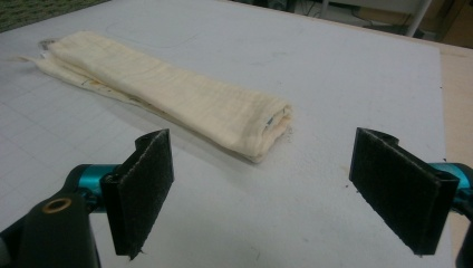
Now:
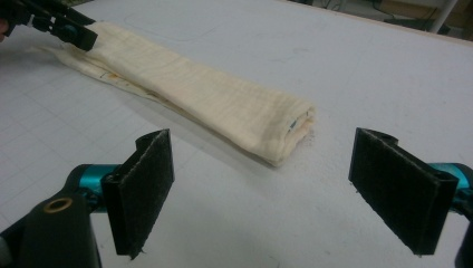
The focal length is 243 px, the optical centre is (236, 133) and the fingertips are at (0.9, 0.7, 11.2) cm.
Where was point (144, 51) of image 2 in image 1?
[126, 58]
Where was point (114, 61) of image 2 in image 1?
[95, 69]
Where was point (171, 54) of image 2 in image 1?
[152, 60]
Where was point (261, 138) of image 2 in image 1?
[240, 135]
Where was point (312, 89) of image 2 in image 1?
[290, 90]
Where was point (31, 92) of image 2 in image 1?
[10, 101]
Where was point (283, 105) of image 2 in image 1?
[261, 104]
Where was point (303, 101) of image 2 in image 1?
[280, 99]
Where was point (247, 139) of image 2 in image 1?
[227, 137]
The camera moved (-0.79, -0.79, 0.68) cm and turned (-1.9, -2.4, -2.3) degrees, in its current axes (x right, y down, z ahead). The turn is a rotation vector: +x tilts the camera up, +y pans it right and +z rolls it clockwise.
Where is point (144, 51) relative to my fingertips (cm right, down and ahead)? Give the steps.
In image 1: (126, 58)
Lens distortion: small
With the camera's turn undone = (126, 58) rotated by (1.9, 2.4, 2.3) degrees = (140, 46)
Parallax in y = 46 - 51 = -5 px, too small to triangulate
Estimated depth ≈ 27.6 cm
Right of the camera = (x - centre x) × depth / focal length = (144 - 236) × 27.6 / 243 = -10.4 cm
Down from the camera = (y - centre y) × depth / focal length = (51 - 133) × 27.6 / 243 = -9.3 cm
Offset = (right, down, depth) - fingertips = (-10.4, -9.3, 27.6) - (0.9, 0.7, 11.2) = (-11.3, -10.0, 16.4) cm
Between the fingers? no
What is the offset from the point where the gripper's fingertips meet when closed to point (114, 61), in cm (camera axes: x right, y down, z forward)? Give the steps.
In image 1: (95, 69)
Lens distortion: small
With the camera's turn undone = (95, 69) rotated by (1.9, 2.4, 2.3) degrees = (110, 57)
Parallax in x = 110 - 114 = -4 px, too small to triangulate
Estimated depth ≈ 25.6 cm
Right of the camera = (x - centre x) × depth / focal length = (114 - 236) × 25.6 / 243 = -12.9 cm
Down from the camera = (y - centre y) × depth / focal length = (61 - 133) × 25.6 / 243 = -7.6 cm
Offset = (right, down, depth) - fingertips = (-12.9, -7.6, 25.6) - (0.9, 0.7, 11.2) = (-13.8, -8.3, 14.4) cm
Between the fingers? no
